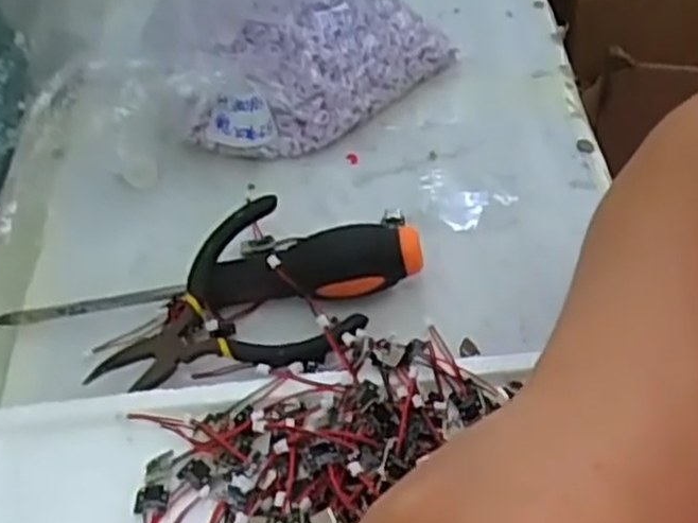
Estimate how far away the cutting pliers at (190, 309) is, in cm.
35.1
